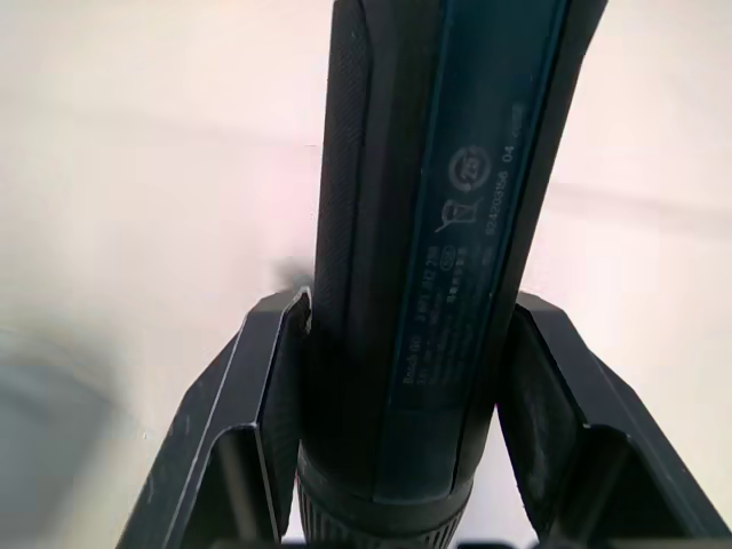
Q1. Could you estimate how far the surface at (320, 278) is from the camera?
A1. 74 millimeters.

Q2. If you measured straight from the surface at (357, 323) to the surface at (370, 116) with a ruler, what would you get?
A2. 30 millimeters.

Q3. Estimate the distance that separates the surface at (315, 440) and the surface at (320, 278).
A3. 30 millimeters.

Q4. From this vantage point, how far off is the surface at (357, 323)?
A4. 69 millimeters.

